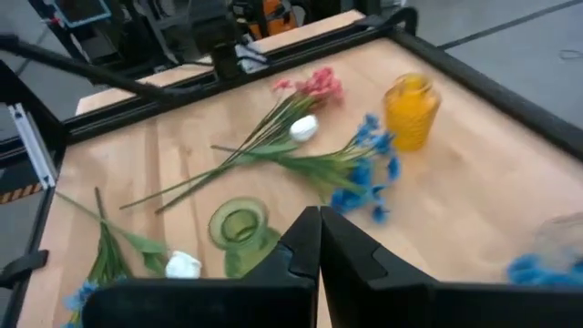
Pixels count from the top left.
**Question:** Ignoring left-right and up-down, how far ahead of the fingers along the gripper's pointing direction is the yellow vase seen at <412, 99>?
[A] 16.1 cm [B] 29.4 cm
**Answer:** B

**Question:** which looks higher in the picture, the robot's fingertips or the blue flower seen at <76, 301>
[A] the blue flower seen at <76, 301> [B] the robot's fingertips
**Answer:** B

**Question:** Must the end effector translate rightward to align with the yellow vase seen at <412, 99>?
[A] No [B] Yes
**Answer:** B

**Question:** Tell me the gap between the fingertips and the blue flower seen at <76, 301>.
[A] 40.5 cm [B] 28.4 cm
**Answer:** B

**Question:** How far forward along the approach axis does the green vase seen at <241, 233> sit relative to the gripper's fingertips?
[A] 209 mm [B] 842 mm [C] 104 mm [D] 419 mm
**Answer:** C

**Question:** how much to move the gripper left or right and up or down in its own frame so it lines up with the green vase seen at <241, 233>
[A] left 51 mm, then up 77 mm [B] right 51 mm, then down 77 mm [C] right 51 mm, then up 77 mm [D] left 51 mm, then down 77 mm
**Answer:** D

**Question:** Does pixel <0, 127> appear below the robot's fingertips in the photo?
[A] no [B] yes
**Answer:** A

